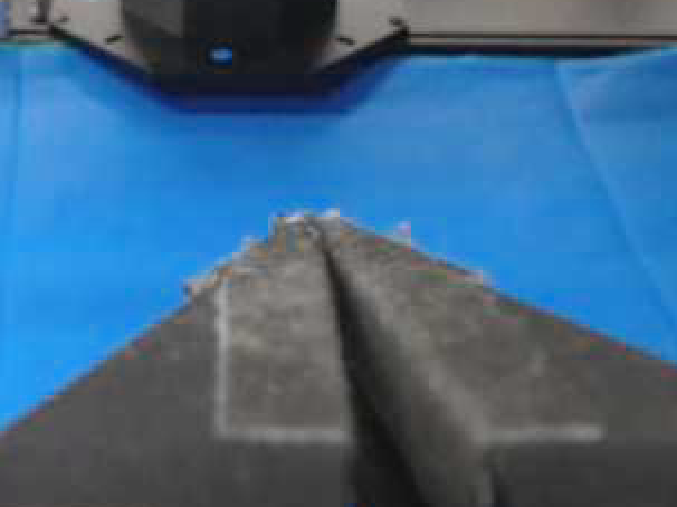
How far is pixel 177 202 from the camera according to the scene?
0.671m

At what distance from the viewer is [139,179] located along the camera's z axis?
0.687 meters

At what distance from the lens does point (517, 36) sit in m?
0.829

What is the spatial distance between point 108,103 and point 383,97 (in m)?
0.145

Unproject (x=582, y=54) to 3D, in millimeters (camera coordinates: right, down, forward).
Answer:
(135, -111, 827)

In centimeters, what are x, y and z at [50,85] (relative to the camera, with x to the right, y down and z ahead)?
(-15.3, -8.9, 76.0)

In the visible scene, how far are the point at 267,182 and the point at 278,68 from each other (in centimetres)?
8.8

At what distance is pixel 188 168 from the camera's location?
69.7cm

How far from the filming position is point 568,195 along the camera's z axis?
27.44 inches

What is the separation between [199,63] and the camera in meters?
0.753

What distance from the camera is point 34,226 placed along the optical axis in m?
0.648

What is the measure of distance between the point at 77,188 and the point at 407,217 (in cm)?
15.5

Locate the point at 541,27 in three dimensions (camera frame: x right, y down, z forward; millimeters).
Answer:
(116, -130, 844)

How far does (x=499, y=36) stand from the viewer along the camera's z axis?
0.829 meters

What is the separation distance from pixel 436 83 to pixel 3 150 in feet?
0.774

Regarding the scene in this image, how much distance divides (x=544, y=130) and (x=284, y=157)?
13.5 cm

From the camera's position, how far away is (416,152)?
2.368ft

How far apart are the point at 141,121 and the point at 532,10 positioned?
0.262 m
